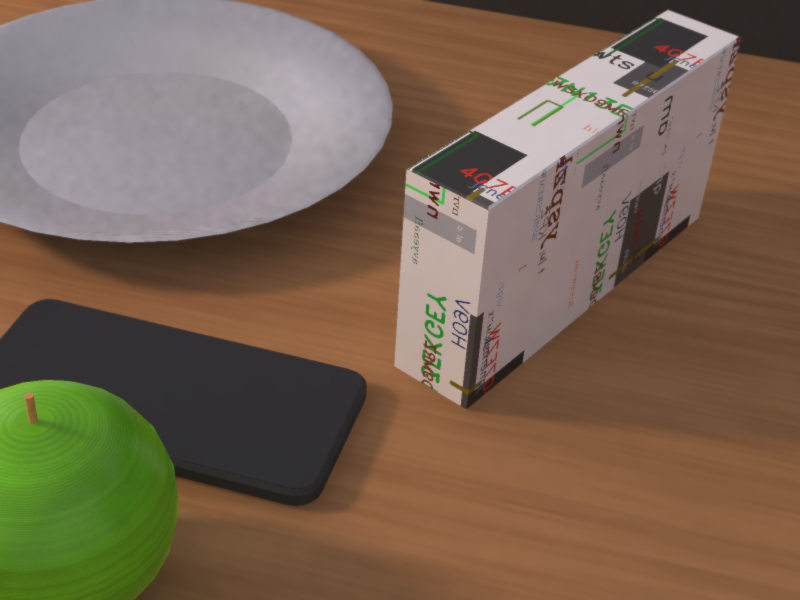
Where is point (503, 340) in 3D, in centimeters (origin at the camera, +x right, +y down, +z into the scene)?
(3.9, 1.5, 49.0)

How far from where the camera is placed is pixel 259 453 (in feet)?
1.503

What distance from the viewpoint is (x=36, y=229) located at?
529 mm

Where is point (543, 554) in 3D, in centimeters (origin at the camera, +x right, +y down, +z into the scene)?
(4.9, 8.7, 43.9)

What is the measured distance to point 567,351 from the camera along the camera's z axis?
523mm

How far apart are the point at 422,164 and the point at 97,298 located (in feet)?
0.536

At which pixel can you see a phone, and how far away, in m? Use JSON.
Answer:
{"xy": [199, 395], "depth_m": 0.480}

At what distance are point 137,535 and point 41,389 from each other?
5.4 centimetres

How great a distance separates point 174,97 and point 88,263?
138 mm

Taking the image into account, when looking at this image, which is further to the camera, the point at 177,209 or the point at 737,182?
the point at 737,182

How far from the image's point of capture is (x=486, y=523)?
449 mm

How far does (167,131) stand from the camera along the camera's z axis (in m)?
0.631

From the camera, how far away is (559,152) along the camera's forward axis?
0.463 m

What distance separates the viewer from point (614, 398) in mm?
502

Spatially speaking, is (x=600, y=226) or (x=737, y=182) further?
(x=737, y=182)

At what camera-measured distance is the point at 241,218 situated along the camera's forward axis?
0.553 meters

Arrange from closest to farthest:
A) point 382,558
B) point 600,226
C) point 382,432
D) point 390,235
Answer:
1. point 382,558
2. point 382,432
3. point 600,226
4. point 390,235

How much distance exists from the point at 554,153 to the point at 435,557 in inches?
5.87
